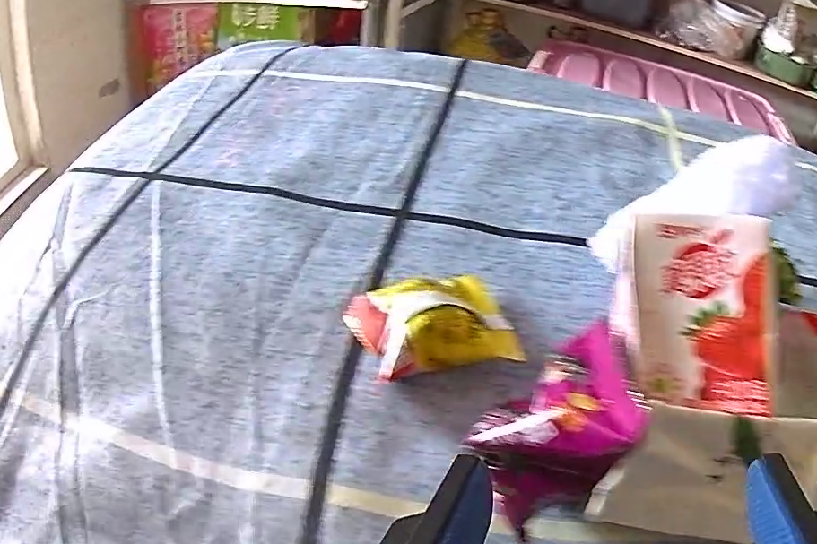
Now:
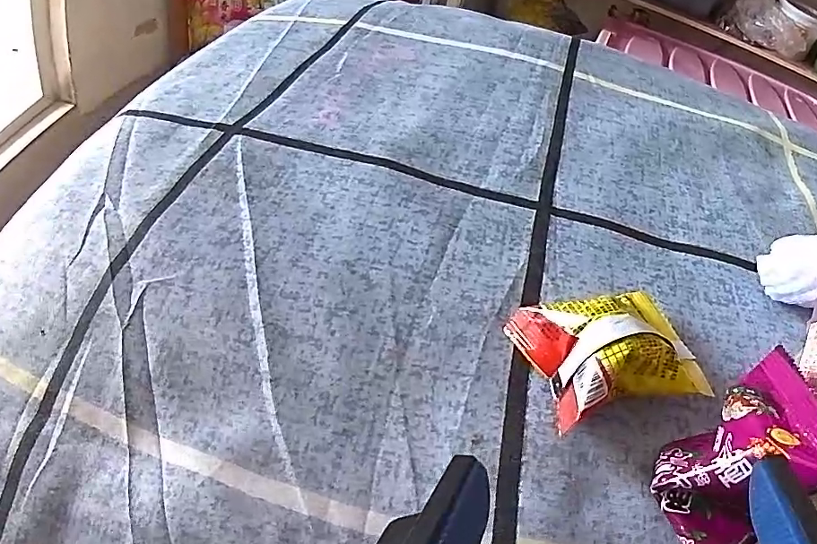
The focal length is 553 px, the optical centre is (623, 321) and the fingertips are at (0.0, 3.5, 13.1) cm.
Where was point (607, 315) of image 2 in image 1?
[414, 292]
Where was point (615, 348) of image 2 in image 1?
[417, 319]
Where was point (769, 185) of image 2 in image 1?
[643, 171]
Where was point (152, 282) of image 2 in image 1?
[82, 302]
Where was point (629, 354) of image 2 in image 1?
[429, 324]
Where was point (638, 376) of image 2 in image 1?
[446, 345]
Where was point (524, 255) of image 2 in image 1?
[374, 255]
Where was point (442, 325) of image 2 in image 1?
[295, 317]
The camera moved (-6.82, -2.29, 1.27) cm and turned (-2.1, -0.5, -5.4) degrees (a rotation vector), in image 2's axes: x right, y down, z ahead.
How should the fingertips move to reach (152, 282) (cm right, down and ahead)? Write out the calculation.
Same point in image 1: (82, 302)
Lens distortion: too large to triangulate
Depth ≈ 14.4 cm
Right of the camera ≈ -17.0 cm
Down from the camera ≈ -1.4 cm
Offset = (right, down, depth) - fingertips = (-17.0, -1.4, 14.4) - (0.0, 3.5, 13.1) = (-17.0, -4.9, 1.3) cm
Between the fingers? no
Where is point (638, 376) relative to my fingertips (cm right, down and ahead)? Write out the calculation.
Same point in image 1: (446, 345)
Lens distortion: small
Without the rotation = (446, 345) rotated by (2.1, 0.5, 5.4) degrees = (451, 308)
Disparity in x = 451 - 638 = -187 px
Pixels from centre = 451 - 623 = -172 px
Depth = (focal length × move right - pixels from centre × move ahead) / disparity = (553 × (-6.82) - (-172) × 1.27) / (-187) = (-3771.46 - (-218.44)) / (-187) = -3553.02 / (-187) = 19.0 cm
Right of the camera = (x - centre x) × depth / focal length = (638 - 623) × 19.0 / 553 = 0.5 cm
Down from the camera = (y - centre y) × depth / focal length = (376 - 321) × 19.0 / 553 = 1.9 cm
Offset = (right, down, depth) - fingertips = (0.5, 1.9, 19.0) - (0.0, 3.5, 13.1) = (0.5, -1.6, 5.9) cm
Between the fingers? no
